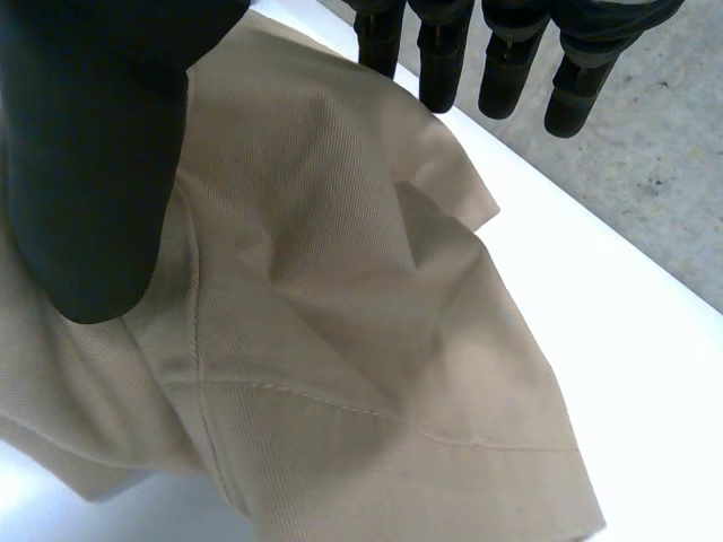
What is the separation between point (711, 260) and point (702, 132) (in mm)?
156

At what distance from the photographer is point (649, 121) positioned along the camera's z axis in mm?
549

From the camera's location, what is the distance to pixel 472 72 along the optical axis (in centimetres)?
65.9

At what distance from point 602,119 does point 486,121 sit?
0.156 meters

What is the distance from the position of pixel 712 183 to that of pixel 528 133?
9.06 inches

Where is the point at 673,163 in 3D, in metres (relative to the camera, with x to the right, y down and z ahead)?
(0.392, -0.129, 0.545)

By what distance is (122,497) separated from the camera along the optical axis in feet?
0.529

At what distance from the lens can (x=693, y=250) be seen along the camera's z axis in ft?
1.822

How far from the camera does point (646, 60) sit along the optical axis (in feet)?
1.754

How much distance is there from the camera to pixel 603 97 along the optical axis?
0.573 metres

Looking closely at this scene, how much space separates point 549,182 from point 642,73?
164 mm

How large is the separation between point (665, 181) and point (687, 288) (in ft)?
0.455

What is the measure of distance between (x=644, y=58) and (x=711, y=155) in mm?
141

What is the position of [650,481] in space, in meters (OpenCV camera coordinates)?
(0.167, 0.122, 0.251)

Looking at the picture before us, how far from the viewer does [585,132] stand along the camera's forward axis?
0.595m

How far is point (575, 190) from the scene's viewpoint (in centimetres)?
61.9

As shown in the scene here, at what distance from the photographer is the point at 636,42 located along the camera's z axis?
1.755 feet

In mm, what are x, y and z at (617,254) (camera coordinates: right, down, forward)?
(304, -15, 517)
